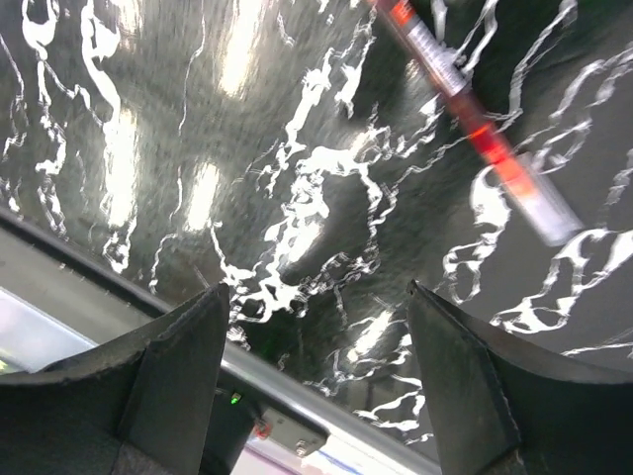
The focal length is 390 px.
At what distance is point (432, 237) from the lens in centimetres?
20.7

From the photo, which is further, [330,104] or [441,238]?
[441,238]

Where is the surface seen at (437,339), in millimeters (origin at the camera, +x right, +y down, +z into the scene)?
(34, 28, 111)

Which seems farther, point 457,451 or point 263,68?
point 263,68

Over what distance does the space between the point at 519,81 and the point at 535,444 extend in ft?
0.450

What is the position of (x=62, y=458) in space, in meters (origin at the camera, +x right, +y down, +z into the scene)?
(-0.039, 0.033, 0.059)

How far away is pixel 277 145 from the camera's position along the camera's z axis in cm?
20.7

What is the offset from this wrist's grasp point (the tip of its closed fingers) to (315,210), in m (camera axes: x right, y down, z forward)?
(-0.001, -0.037, 0.074)

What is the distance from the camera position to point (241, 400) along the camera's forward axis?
0.370 meters

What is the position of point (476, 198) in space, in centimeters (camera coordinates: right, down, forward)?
(7.5, -2.1, 18.6)

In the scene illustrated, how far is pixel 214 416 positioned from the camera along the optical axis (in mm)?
349

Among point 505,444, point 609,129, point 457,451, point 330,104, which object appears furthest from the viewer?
point 330,104

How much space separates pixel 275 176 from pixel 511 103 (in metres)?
0.122

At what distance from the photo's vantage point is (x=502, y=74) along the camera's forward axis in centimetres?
15.1

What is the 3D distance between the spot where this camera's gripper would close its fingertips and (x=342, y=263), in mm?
93

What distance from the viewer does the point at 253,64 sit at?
0.604ft

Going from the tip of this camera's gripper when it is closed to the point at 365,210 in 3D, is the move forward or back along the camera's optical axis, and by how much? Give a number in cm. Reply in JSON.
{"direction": "forward", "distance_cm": 6.2}

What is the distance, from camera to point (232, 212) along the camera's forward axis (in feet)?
0.811

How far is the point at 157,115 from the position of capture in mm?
222

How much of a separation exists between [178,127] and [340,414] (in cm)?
27.8

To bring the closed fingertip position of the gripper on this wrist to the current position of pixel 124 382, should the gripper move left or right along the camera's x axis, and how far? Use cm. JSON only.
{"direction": "left", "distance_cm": 3.4}

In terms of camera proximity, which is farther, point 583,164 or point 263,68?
point 263,68

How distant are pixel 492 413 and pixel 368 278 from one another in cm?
16.6

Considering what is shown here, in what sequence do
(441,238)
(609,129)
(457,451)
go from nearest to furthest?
(457,451) → (609,129) → (441,238)

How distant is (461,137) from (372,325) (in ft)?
0.469

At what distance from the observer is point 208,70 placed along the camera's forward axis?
0.194 meters
